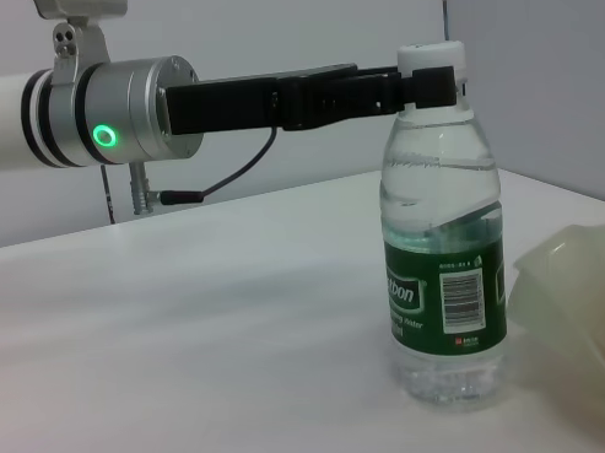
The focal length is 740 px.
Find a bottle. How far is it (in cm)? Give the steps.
Position in the image: (439, 176)
Edge pixels: (432, 44), (452, 406)
Size in pixels = √((452 − 432)² + (406 − 44)²) = 363 px
Real size ≈ 18.0 cm
Depth = focal length × real size / size in pixels = 740 × 18.0 / 363 = 36.7 cm
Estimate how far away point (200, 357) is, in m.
0.462
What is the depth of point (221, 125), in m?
0.366
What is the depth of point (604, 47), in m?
0.641
